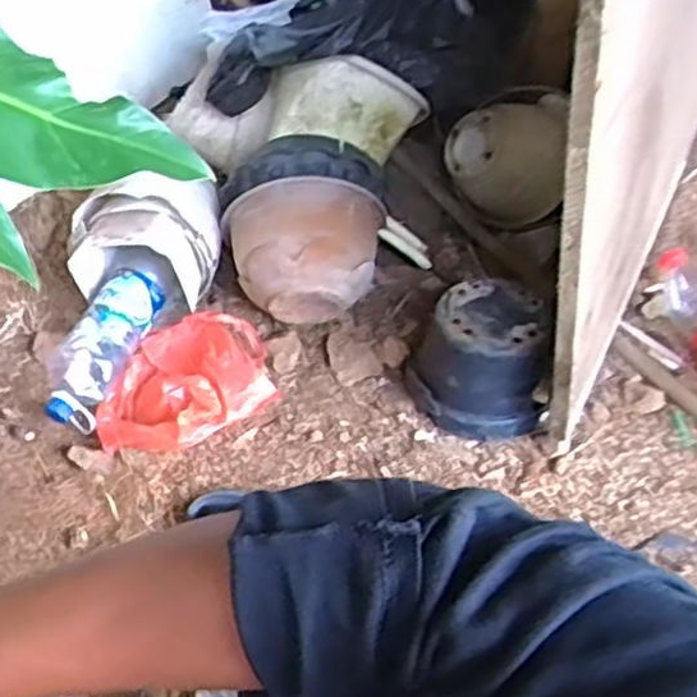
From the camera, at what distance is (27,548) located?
0.932 metres

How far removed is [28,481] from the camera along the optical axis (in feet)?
3.252

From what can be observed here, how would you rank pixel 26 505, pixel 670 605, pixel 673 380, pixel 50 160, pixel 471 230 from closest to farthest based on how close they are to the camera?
pixel 670 605 < pixel 50 160 < pixel 26 505 < pixel 673 380 < pixel 471 230

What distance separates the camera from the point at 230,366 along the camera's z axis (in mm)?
1057

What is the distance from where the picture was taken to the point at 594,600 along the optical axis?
276mm

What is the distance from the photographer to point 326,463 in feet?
3.315

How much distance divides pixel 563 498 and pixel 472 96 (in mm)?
639

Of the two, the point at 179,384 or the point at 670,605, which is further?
the point at 179,384

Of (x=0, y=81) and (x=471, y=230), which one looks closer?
(x=0, y=81)

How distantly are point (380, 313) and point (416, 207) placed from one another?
213 millimetres

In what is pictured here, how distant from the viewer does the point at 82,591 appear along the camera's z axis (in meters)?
0.346

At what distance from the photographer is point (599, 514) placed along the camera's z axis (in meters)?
0.947

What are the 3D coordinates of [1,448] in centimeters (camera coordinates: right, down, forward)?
(-44.4, 12.8, 102.3)

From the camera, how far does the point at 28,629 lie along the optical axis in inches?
13.70

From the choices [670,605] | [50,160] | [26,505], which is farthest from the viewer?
[26,505]

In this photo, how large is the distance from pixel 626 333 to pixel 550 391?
25.8 cm

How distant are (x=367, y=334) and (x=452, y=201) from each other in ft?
0.902

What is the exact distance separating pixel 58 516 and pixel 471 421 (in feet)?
1.655

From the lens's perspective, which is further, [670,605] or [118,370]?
[118,370]

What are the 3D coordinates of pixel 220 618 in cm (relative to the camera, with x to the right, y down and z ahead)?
(-5.1, 10.7, 32.3)

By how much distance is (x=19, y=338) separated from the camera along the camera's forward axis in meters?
1.130

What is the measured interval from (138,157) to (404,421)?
2.074ft

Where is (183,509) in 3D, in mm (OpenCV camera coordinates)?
(-195, 191, 962)
